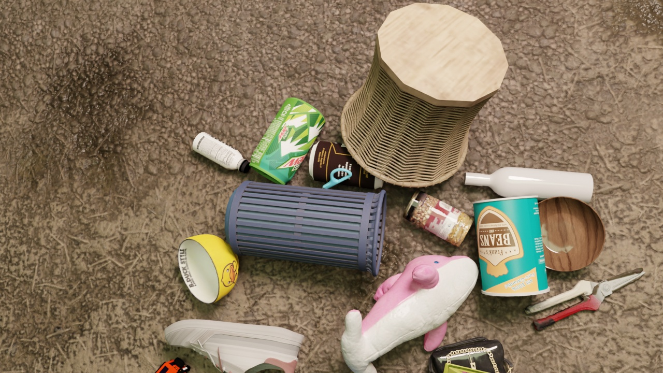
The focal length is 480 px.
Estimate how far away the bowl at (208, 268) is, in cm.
82.1
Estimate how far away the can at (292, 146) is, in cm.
85.6
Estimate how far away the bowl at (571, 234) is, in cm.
77.0
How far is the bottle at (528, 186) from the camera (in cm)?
79.6
